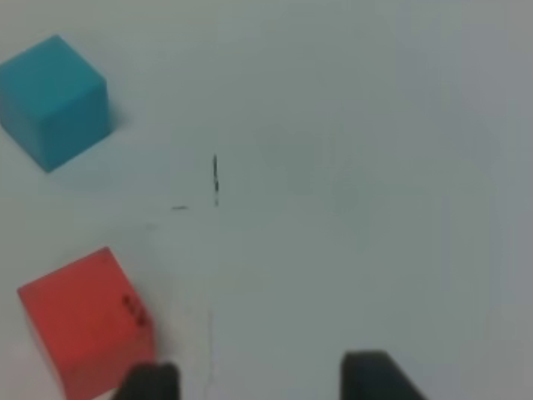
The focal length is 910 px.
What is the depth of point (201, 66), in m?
0.492
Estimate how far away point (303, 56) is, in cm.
50.1
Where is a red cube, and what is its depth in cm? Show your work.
Position in the image: (86, 325)
Opposite edges: (43, 349), (142, 303)
Size in pixels = √((142 - 43)² + (349 - 303)²) = 109 px
True size ≈ 4.1 cm
Depth = focal length · true size / size in pixels = 910 · 4.1 / 109 = 34.2 cm
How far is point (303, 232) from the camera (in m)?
0.430
